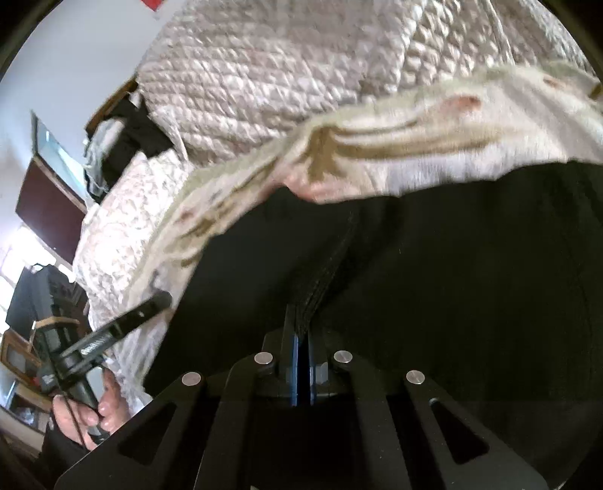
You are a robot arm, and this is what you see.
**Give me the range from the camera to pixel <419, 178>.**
6.4 in

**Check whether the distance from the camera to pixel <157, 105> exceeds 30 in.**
no

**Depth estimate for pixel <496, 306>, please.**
3.1 in

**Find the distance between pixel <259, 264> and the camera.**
7.4 in

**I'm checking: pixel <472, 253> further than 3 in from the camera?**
yes

